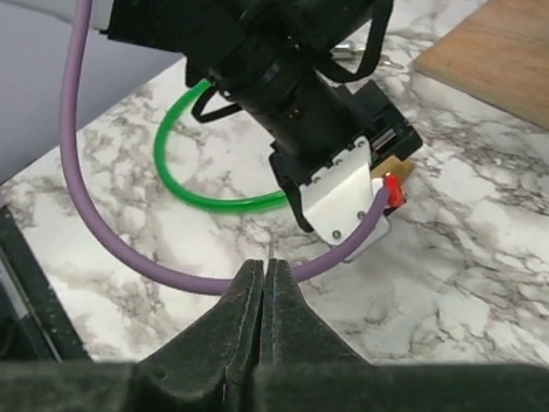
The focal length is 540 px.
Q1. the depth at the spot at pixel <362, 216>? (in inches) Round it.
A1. Its depth is about 13 inches.

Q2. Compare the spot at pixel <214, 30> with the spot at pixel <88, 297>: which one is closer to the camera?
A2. Going with the spot at pixel <214, 30>.

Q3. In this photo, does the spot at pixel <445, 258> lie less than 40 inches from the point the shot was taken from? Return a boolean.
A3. True

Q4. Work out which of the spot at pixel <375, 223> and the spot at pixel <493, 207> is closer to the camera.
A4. The spot at pixel <375, 223> is the nearer one.

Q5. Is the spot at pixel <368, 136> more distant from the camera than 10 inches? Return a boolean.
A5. True

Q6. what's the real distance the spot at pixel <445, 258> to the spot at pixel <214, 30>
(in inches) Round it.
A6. Roughly 11 inches.

